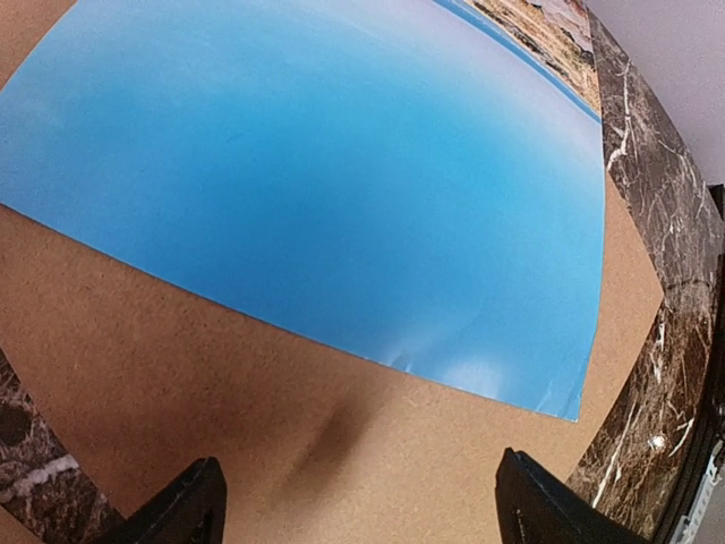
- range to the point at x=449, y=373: 145 mm.
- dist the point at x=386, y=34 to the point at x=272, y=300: 137 mm.
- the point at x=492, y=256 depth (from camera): 161 mm.
